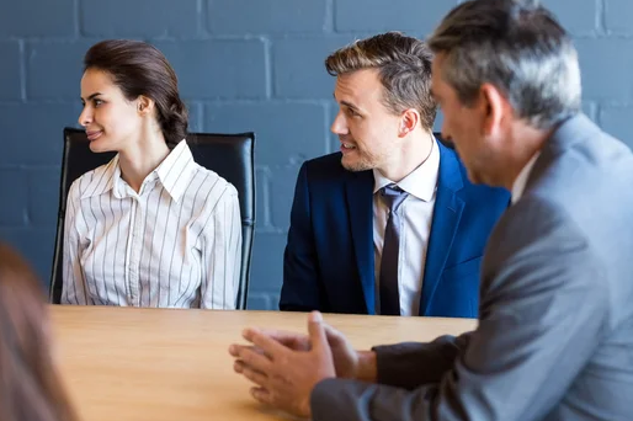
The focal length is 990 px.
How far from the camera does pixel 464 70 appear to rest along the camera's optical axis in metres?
1.32

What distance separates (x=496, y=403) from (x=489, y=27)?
0.48 metres

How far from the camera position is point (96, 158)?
2.65 metres

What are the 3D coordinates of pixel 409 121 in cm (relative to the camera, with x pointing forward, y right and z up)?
(236, 22, 21)

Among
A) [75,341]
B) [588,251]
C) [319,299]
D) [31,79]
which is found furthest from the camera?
[31,79]

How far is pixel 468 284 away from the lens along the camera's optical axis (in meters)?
2.19

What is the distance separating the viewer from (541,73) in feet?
4.25

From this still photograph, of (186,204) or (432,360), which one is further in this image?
(186,204)

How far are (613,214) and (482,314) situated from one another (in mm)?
201

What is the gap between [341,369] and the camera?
4.94 feet

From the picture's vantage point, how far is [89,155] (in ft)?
8.66

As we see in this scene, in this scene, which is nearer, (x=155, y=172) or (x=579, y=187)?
(x=579, y=187)

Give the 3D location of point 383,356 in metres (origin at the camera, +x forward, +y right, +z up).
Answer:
(1.51, 0.10, -0.22)

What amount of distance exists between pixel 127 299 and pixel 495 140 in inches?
53.7

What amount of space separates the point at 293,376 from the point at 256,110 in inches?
72.8

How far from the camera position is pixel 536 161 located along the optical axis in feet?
4.24

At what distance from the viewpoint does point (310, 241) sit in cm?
237

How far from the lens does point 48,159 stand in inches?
130

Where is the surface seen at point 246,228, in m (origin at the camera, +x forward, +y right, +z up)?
(2.49, -0.17, -0.04)

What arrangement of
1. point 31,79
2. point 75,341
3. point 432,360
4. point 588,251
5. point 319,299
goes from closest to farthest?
point 588,251 < point 432,360 < point 75,341 < point 319,299 < point 31,79

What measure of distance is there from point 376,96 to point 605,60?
3.30ft

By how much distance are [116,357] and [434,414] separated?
69cm

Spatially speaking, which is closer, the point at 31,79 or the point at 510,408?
the point at 510,408
